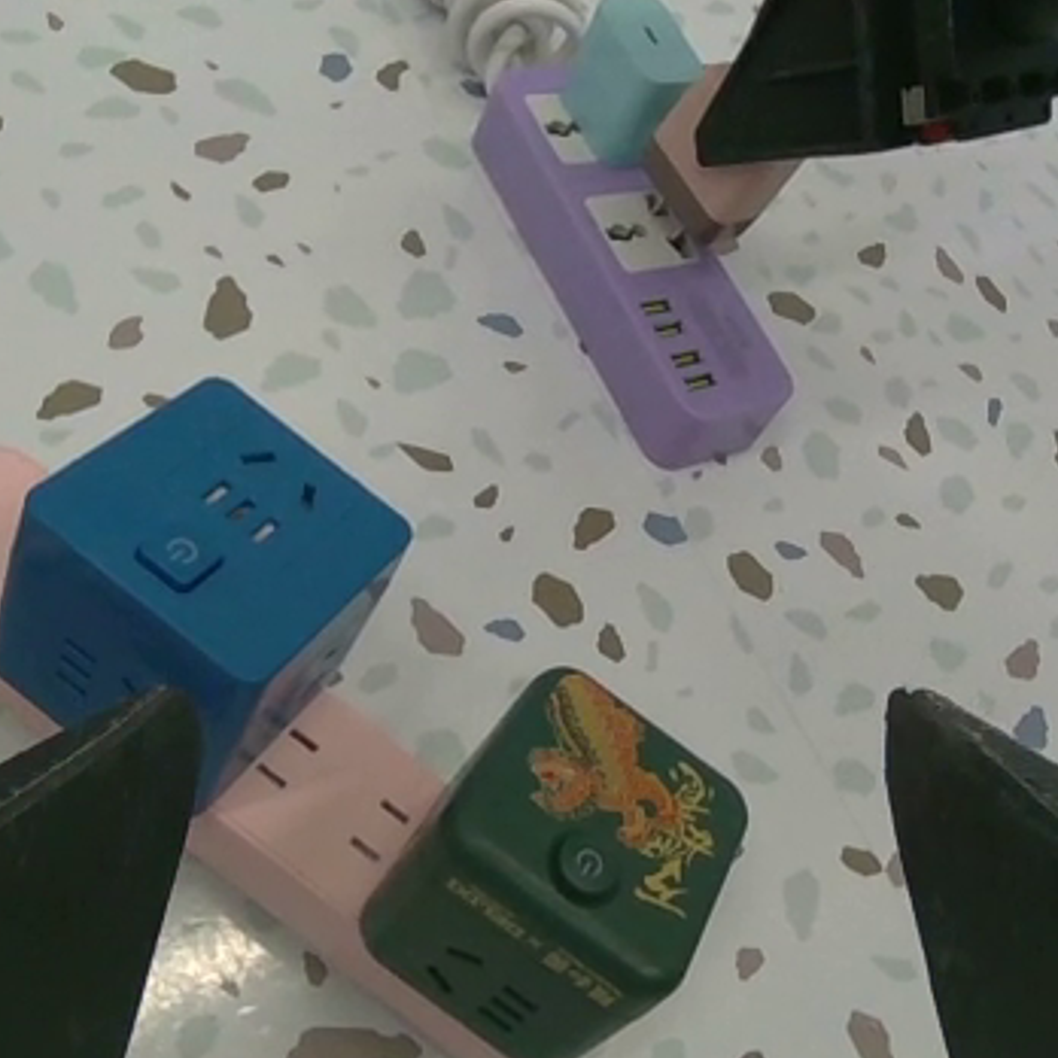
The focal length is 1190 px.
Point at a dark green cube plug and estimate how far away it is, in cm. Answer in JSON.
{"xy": [554, 901], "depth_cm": 22.3}
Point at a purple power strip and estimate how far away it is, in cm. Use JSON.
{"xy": [682, 354], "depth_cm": 39.6}
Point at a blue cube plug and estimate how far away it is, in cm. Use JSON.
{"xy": [633, 68], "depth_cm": 39.6}
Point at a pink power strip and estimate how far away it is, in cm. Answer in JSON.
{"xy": [311, 828], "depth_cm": 27.2}
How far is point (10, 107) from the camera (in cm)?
38.1
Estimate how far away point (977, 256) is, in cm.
53.6
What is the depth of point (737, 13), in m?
0.565
